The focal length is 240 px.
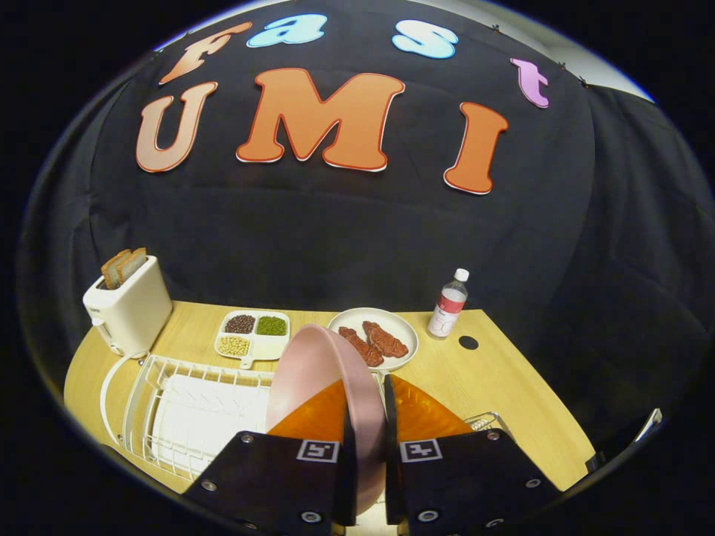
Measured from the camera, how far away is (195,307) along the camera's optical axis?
1.703 feet

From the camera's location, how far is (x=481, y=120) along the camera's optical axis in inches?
18.87

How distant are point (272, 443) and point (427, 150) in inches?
25.44

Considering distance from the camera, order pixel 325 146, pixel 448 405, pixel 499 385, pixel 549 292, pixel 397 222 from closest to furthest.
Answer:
pixel 448 405 → pixel 499 385 → pixel 325 146 → pixel 397 222 → pixel 549 292

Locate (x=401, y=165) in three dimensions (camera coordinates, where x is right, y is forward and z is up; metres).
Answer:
(0.104, 0.538, 0.286)

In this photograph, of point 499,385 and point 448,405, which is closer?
point 448,405

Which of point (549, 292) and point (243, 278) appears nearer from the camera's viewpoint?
point (243, 278)

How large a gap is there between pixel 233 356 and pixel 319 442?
410 millimetres

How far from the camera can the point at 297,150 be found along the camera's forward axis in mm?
493

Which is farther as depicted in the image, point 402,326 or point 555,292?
point 555,292

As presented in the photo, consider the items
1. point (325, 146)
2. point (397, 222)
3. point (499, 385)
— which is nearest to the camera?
point (499, 385)

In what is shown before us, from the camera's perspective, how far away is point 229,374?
0.346 meters

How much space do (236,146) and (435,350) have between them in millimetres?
727

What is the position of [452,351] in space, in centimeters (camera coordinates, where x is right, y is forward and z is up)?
(22.0, 50.6, -22.3)

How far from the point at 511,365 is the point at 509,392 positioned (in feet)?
0.339

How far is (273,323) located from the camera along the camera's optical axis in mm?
507

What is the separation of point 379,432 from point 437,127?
66.4cm

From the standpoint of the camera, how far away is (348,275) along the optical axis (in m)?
0.663

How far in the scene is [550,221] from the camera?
614 millimetres

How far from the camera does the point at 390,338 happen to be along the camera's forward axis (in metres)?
0.512

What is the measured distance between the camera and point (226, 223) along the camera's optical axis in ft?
1.826

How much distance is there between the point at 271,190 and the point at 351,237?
244 millimetres

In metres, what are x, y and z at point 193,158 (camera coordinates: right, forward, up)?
(-0.424, 0.457, 0.325)
